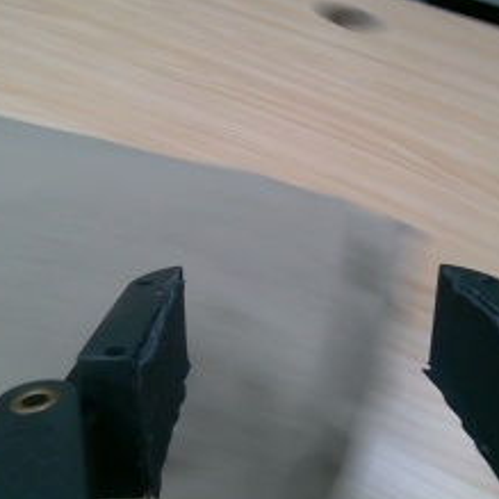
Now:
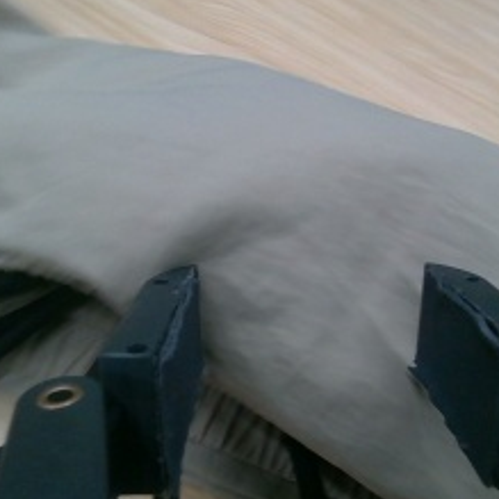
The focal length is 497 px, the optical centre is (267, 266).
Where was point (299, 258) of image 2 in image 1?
moved
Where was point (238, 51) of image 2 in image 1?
out of view
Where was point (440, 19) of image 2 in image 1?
[187, 26]
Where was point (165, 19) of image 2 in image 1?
out of view
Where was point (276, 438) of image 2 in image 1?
hidden
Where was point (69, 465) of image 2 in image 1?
on the gripper
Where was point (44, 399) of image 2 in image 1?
on the gripper
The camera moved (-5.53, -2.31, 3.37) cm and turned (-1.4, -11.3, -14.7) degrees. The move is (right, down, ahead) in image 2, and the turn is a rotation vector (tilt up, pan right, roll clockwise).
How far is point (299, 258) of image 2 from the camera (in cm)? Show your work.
Same point in image 1: it moved, so can't triangulate
Estimated depth ≈ 13.3 cm
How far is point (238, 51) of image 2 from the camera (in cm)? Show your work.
Same point in image 1: out of view, so can't triangulate
Estimated depth ≈ 26.4 cm
